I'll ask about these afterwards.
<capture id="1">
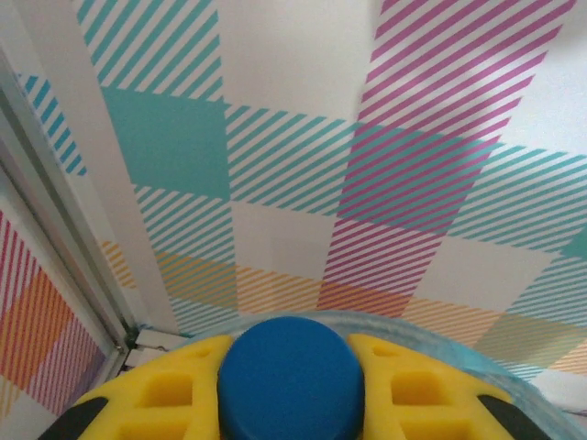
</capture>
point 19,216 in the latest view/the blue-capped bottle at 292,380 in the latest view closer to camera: The blue-capped bottle at 292,380 in the latest view
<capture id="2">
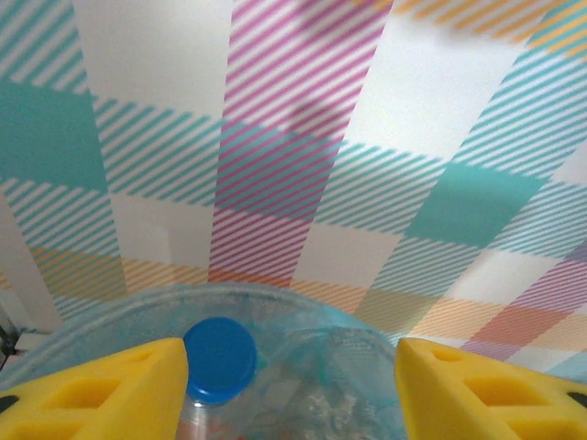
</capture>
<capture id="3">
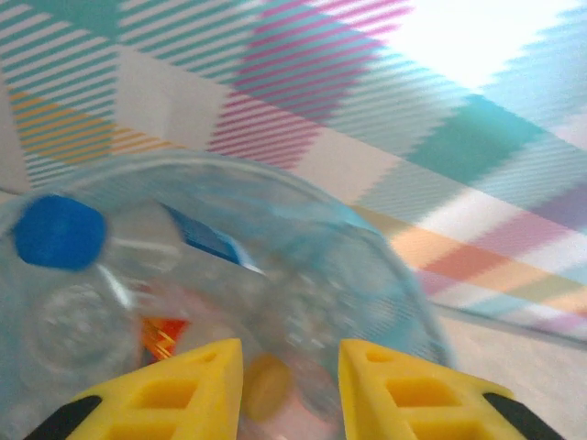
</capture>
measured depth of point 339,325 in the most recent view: 0.248 meters
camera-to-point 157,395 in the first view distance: 0.070 meters
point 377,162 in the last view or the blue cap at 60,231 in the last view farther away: Point 377,162 in the last view
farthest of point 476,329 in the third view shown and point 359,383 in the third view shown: Point 476,329 in the third view shown
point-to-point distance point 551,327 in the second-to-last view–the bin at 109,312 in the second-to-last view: 0.521 meters
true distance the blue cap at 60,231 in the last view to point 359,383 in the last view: 0.133 meters
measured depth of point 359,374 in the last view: 0.071 meters
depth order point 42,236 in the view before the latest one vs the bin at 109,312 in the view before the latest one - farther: Point 42,236 in the view before the latest one
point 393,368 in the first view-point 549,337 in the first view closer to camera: Point 393,368 in the first view
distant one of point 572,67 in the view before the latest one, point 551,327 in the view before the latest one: Point 551,327 in the view before the latest one
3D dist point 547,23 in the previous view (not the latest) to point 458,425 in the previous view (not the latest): 0.242 meters
